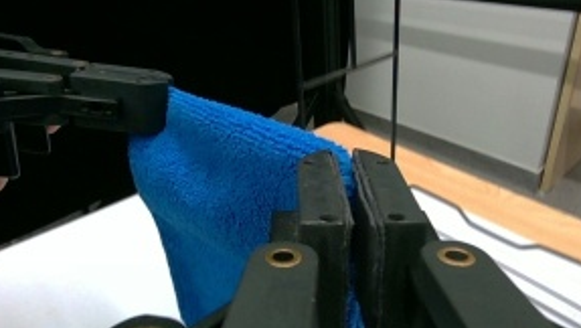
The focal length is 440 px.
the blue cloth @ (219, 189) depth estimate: 16.5 cm
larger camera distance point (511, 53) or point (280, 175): Point (511, 53)
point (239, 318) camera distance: 5.5 cm
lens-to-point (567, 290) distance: 36.9 cm
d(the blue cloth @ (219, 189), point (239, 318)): 11.2 cm
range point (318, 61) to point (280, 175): 152.4 cm
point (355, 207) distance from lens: 9.6 cm
